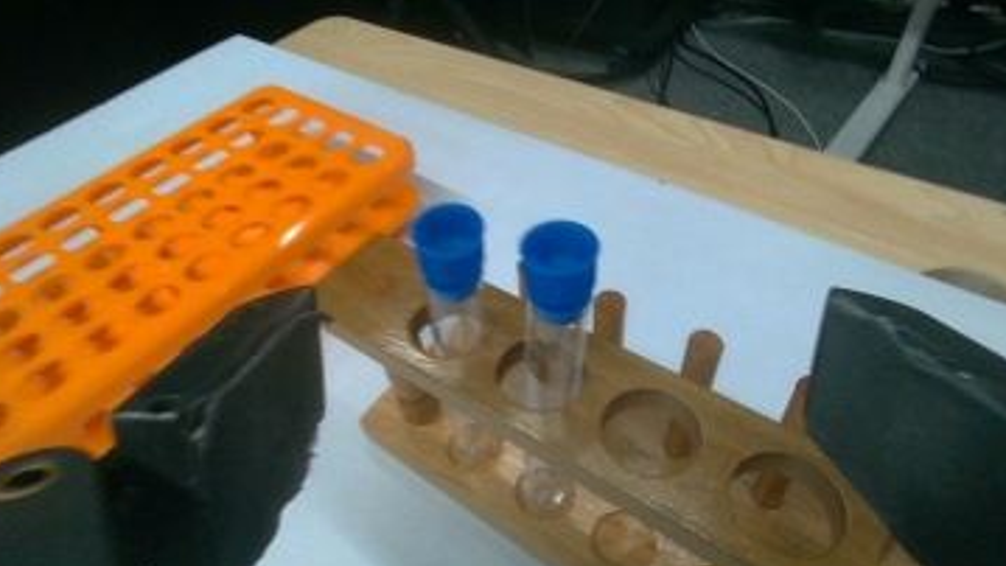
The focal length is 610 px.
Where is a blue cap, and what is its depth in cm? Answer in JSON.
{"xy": [559, 245], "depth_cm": 12.8}
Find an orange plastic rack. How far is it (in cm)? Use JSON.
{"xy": [57, 312], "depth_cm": 23.8}
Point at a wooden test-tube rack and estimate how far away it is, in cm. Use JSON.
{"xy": [715, 530], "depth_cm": 12.3}
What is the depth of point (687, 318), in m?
0.27
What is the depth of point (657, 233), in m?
0.30
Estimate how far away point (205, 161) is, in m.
0.31
